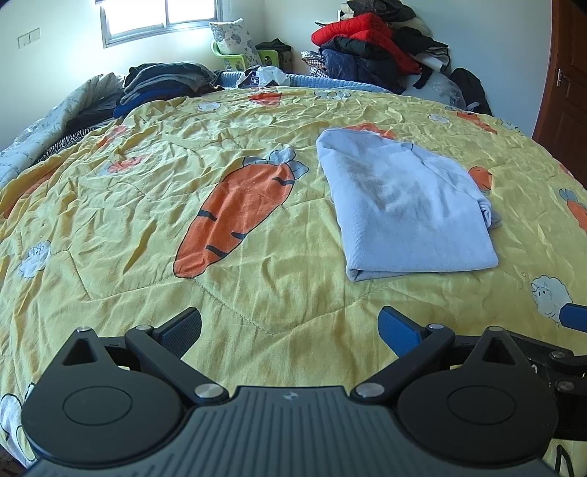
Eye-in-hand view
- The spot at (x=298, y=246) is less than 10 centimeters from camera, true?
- no
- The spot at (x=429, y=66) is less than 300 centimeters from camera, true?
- yes
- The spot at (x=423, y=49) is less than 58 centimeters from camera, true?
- no
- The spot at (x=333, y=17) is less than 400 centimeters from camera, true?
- yes
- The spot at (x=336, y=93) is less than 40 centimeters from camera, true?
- no
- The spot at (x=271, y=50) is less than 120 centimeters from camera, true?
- no
